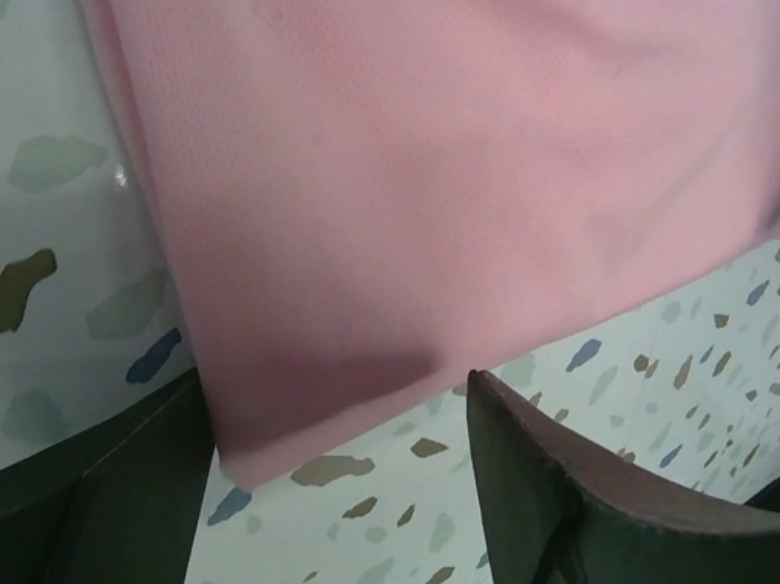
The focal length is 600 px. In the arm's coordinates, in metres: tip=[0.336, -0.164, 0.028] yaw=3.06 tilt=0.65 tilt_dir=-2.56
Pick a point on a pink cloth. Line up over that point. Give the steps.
Pink cloth: pixel (434, 136)
Where the gripper would land: (340, 380)
Offset right in the picture ≈ 0.026 m
Offset up in the picture ≈ 0.056 m
Picture right, in the arm's axes = (cos(yaw), sin(yaw)) = (cos(3.06), sin(3.06)) = (-0.997, 0.082)
Picture up, in the arm's axes = (-sin(yaw), cos(yaw)) = (-0.082, -0.997)
Move = offset right × picture right + offset up × picture up = 0.026 × (-0.997, 0.082) + 0.056 × (-0.082, -0.997) = (-0.031, -0.054) m
Target = tip + move = (0.336, -0.164) + (-0.031, -0.054) = (0.305, -0.218) m
Length of the move = √((-0.031)² + (-0.054)²) = 0.062 m
Lined up before moving (within 0.02 m)? 0.062 ≥ 0.02, so no
